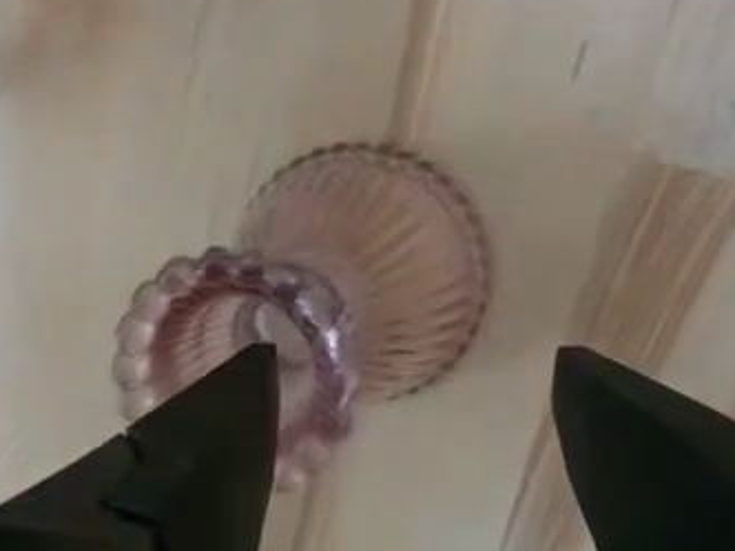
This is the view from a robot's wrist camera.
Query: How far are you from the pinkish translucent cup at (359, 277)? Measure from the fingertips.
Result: 10 centimetres
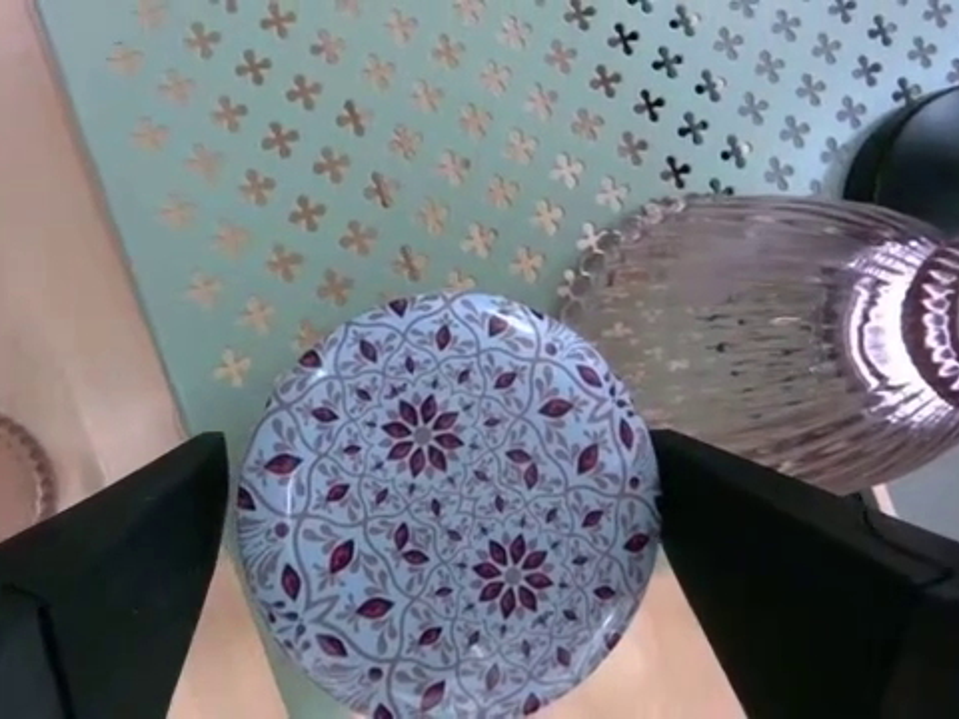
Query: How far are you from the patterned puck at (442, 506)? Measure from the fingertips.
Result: 2 centimetres
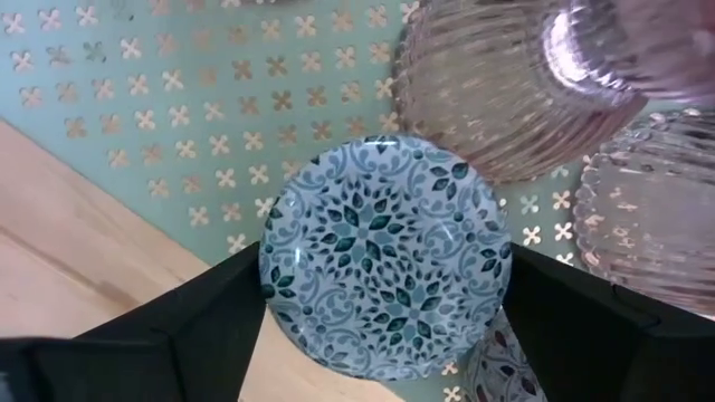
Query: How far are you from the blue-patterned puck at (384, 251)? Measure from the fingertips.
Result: 2 centimetres
